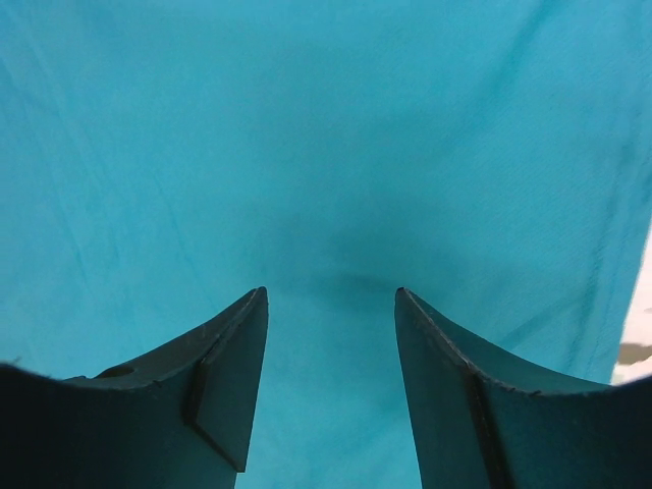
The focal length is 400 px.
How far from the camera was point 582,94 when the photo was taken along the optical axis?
0.511ft

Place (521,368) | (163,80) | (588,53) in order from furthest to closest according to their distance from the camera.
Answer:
(163,80) → (588,53) → (521,368)

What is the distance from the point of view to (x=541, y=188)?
16.7 cm

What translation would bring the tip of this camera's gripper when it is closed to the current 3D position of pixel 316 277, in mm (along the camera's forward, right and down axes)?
(42, -7, -5)

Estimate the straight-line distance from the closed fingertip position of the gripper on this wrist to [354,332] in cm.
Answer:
5.1

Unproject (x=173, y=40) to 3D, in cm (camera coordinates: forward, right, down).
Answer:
(17.6, -7.1, -9.3)

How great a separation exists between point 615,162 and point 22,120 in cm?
27.1

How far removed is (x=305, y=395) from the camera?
0.674ft

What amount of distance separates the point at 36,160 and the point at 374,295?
0.18 m

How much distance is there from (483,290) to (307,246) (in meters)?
0.08

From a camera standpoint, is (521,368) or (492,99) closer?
(521,368)

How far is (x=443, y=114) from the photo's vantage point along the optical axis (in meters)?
0.17

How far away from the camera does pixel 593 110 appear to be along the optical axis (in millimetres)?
157

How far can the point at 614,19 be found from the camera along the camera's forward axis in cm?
14.8

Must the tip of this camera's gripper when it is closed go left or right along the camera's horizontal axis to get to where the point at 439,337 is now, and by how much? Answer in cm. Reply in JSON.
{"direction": "right", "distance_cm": 2.7}

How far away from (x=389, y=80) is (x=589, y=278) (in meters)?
0.12

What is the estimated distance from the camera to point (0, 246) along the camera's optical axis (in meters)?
0.21

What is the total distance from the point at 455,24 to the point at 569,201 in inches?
3.37

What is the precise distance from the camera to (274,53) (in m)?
0.17

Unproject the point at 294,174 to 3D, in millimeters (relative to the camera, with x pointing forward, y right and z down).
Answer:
(182, -18, -34)

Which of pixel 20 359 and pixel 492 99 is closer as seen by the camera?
pixel 492 99

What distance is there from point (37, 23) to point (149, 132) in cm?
7.0

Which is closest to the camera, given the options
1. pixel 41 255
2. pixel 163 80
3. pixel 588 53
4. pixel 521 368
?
pixel 521 368

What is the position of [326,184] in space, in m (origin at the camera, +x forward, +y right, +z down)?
(0.180, -0.003, -0.030)

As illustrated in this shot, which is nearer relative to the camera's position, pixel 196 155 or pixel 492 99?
pixel 492 99

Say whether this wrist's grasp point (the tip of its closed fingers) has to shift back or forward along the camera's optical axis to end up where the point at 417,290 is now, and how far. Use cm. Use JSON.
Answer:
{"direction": "forward", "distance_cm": 3.6}

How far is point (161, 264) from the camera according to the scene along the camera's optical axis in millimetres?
202
